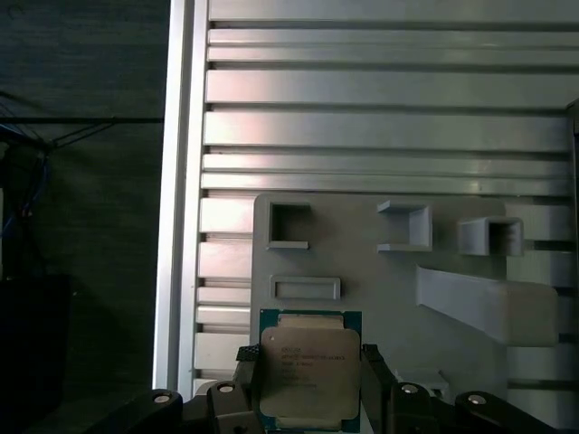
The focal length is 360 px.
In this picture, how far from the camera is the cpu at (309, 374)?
Roughly 15.2 centimeters.

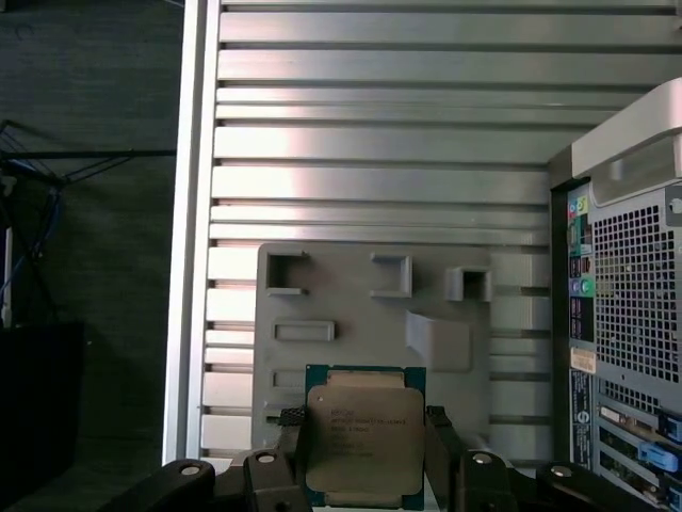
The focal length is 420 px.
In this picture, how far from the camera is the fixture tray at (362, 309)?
Roughly 39.4 centimeters.

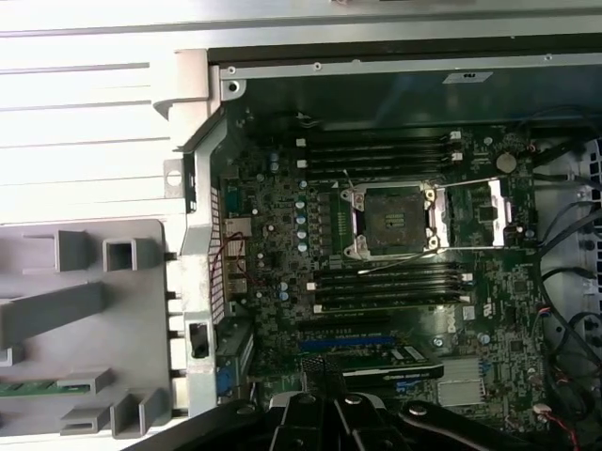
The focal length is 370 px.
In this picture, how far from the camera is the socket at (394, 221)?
Roughly 36.3 centimeters.

